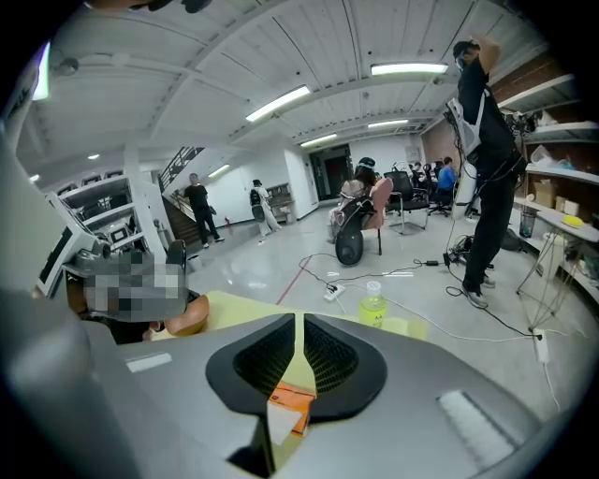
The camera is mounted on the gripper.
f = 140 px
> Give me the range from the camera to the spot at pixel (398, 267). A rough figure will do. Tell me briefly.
Roughly 1.2 m from the viewpoint.
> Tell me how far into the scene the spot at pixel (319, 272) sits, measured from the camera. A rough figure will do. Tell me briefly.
Roughly 1.5 m.
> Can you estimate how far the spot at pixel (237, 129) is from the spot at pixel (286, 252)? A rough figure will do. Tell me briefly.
Approximately 3.3 m.
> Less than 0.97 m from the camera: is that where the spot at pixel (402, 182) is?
no
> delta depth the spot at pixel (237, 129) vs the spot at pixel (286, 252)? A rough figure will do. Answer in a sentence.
I'd say 0.5 m.
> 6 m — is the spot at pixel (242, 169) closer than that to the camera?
yes
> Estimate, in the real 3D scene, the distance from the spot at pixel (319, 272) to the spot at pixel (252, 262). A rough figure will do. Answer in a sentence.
It's about 1.2 m.
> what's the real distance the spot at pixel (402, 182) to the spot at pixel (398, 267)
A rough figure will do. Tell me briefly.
Best guess: 1.6 m.
